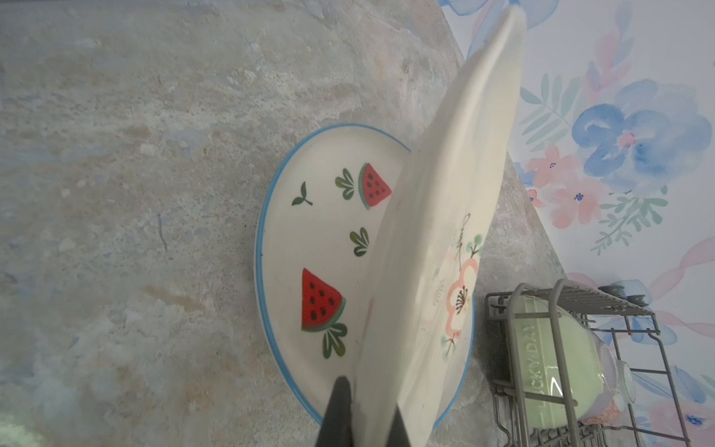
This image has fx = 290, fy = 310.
depth of the surface at 623,382 (cm) = 37.3
camera depth of the surface at 200,24 (cm) = 19.6
the white fruit-print plate near 320,237 depth value (cm) = 18.3
the surface at 49,372 depth (from camera) (cm) = 12.0
more distant: the surface at 508,167 or the surface at 322,335 = surface at 508,167
depth reading for the surface at 263,372 (cm) = 17.0
the surface at 164,12 z-depth (cm) = 18.4
